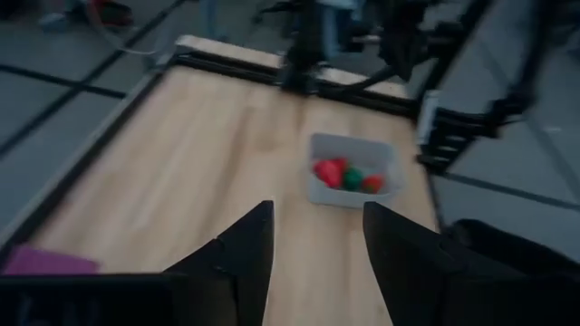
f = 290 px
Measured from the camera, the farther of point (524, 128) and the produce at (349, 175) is point (524, 128).
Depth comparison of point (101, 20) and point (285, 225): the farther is point (101, 20).
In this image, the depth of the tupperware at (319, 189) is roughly 57.0 centimeters.
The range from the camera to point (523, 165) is 237.0 centimeters.
